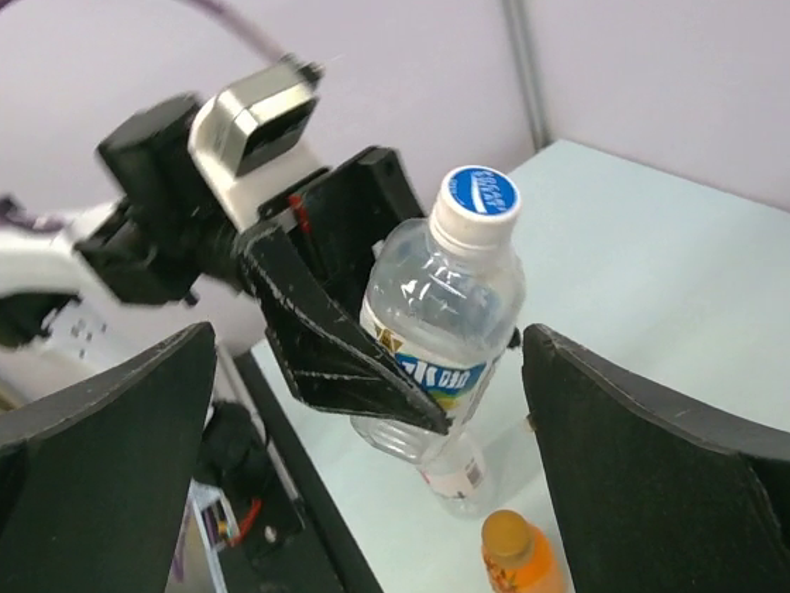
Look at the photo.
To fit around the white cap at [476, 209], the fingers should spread 28 millimeters.
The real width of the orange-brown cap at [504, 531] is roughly 40 millimeters.
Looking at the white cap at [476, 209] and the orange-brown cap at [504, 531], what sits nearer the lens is the white cap.
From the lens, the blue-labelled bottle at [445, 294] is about 217 millimeters away.
